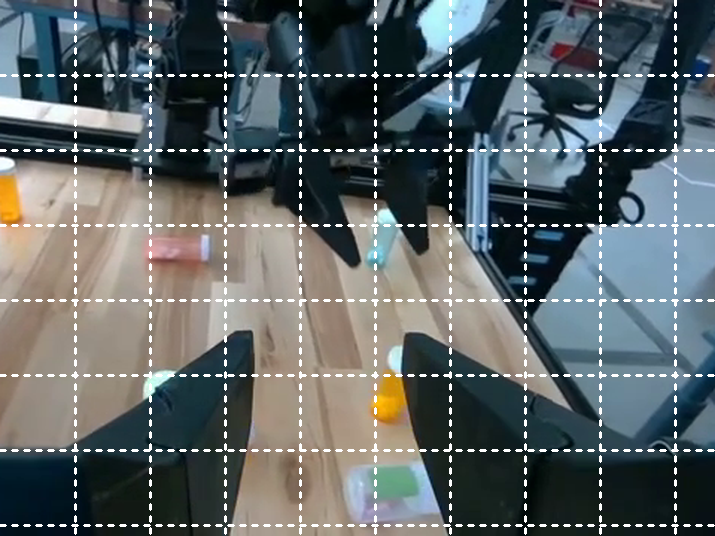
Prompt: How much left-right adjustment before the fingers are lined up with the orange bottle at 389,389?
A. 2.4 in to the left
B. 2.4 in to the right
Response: B. 2.4 in to the right

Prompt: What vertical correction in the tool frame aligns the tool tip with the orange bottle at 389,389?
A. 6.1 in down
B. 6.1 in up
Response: A. 6.1 in down

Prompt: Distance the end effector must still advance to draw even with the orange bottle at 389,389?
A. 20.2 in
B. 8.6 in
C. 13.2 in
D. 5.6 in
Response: B. 8.6 in

